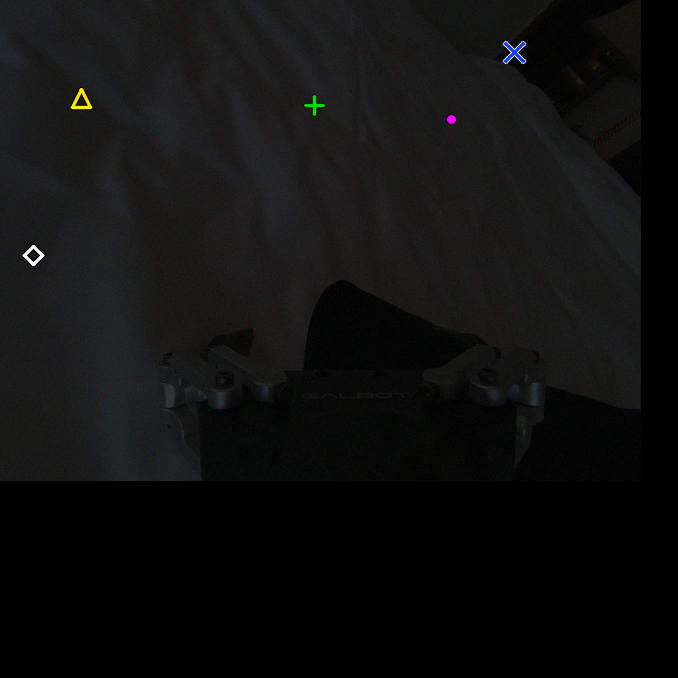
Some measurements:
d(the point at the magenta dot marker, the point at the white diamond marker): 27 inches
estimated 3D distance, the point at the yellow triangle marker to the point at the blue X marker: 151 inches
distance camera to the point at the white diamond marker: 6 inches
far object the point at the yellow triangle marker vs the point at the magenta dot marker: the point at the magenta dot marker
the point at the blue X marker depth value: 129 inches
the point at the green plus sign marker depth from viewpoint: 16 inches
